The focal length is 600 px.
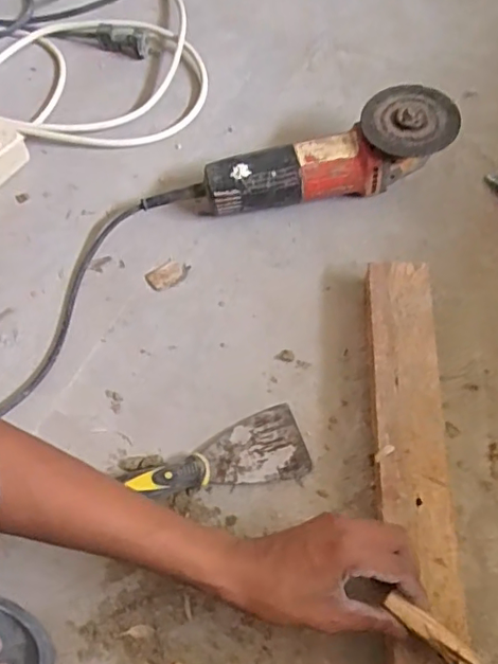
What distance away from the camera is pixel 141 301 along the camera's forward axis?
635 mm

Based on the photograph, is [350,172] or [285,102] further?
[285,102]

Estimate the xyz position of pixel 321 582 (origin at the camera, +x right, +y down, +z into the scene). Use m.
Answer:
(0.048, 0.167, 0.390)

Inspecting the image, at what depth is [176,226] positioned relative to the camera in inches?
26.50

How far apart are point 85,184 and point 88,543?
0.461 metres

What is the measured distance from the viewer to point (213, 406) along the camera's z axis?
1.877 ft

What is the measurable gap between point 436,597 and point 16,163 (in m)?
0.640

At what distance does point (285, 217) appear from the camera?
68.1 cm

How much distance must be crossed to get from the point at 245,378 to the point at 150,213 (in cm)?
22.4

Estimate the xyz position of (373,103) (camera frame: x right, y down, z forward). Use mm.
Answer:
(131, -241, 637)

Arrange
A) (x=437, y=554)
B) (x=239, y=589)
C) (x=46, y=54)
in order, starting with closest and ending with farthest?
1. (x=239, y=589)
2. (x=437, y=554)
3. (x=46, y=54)

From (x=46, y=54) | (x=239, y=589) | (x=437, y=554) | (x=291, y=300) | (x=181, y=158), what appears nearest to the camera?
(x=239, y=589)

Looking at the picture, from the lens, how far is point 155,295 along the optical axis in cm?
63.8

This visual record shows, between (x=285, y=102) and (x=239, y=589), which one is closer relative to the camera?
(x=239, y=589)

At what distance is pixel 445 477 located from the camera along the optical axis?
49.0 cm

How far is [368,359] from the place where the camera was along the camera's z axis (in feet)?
1.942

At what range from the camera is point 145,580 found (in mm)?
501

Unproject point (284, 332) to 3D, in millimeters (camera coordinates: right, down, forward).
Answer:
(36, 0, 609)

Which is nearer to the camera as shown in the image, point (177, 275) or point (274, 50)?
point (177, 275)

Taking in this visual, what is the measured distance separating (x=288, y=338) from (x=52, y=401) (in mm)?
241

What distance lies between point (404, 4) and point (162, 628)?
0.839 m

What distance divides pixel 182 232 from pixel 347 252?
0.183 metres

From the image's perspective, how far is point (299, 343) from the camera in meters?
0.601
